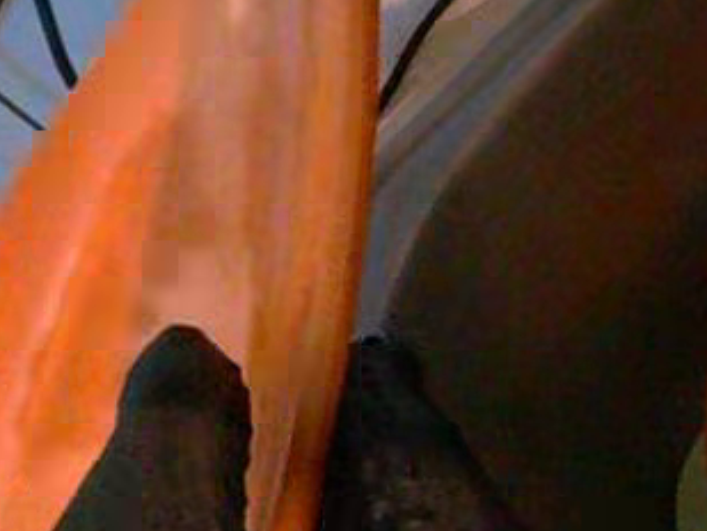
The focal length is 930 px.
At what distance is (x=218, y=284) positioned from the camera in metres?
0.159

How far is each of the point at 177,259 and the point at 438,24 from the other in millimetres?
301

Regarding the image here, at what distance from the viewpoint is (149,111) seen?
20.7 centimetres

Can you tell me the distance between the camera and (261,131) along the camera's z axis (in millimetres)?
140

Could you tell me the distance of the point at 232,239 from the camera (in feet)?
0.508

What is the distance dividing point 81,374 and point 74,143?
67 mm

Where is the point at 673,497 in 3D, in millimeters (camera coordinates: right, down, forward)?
(122, 90, 373)

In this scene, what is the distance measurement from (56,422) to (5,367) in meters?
0.044

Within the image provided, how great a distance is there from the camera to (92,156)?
23.1 cm

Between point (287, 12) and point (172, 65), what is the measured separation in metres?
0.085

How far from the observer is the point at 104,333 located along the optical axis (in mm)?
207

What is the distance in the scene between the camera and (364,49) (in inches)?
3.79

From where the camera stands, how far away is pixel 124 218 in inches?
8.36

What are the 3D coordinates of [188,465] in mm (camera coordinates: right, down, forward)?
(-13, 16, 72)

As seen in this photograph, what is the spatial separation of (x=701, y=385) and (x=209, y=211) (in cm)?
27.8

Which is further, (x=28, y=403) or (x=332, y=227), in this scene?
(x=28, y=403)

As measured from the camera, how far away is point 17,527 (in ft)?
0.676

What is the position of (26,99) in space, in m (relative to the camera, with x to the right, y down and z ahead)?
(-0.183, -0.094, 0.497)

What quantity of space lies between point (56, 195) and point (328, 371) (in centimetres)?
17.9
